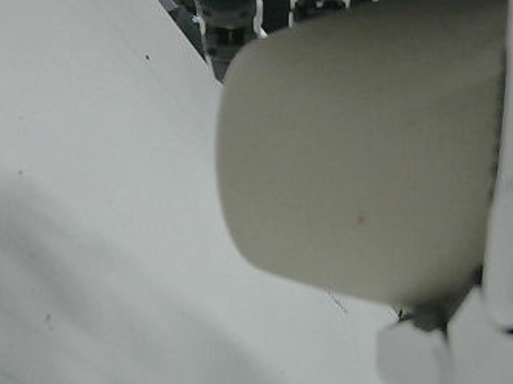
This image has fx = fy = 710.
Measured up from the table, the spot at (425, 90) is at 7.1 inches.
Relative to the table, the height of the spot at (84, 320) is 0.0 inches.
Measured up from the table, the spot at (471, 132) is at 7.3 inches.
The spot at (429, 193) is 6.9 inches above the table.
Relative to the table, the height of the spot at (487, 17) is 7.6 inches.
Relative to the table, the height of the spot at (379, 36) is 7.0 inches.
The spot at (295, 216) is 6.1 inches above the table.
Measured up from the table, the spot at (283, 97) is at 6.3 inches.
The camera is 7.2 inches above the table.
